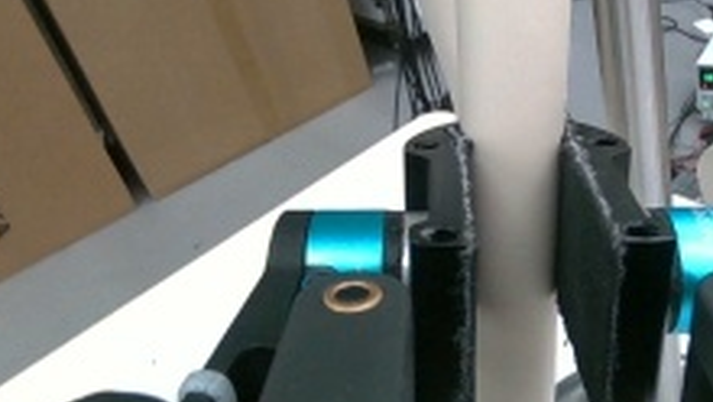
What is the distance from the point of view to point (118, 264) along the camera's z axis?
1.81m

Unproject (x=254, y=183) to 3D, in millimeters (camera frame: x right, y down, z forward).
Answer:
(-267, -51, 1944)

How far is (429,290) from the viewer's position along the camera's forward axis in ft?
0.25

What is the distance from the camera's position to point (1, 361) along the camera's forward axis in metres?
1.63

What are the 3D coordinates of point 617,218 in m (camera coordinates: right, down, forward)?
(0.029, 0.002, 0.077)

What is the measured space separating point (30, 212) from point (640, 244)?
194.0cm

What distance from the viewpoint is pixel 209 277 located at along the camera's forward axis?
0.57 metres

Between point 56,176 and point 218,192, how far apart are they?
0.39 meters

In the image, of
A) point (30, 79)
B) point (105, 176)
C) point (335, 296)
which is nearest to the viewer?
point (335, 296)

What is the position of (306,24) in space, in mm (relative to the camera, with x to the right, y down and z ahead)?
(-138, -505, 2014)

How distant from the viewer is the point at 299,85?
207.8 cm

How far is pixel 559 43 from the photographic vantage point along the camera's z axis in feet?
0.30

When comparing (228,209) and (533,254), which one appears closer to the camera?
(533,254)

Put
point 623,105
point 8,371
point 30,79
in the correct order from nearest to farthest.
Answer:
1. point 623,105
2. point 8,371
3. point 30,79

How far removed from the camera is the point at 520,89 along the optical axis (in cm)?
9.2

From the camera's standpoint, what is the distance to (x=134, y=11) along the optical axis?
1770 millimetres

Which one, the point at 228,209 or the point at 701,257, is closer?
the point at 701,257

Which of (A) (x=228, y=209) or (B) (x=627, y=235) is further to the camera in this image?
(A) (x=228, y=209)

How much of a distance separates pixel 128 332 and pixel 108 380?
0.05m

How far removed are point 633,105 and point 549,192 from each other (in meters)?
0.11

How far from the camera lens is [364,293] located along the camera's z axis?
0.07 metres

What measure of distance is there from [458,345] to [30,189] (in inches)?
75.05

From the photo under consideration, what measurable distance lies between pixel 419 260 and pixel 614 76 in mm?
139
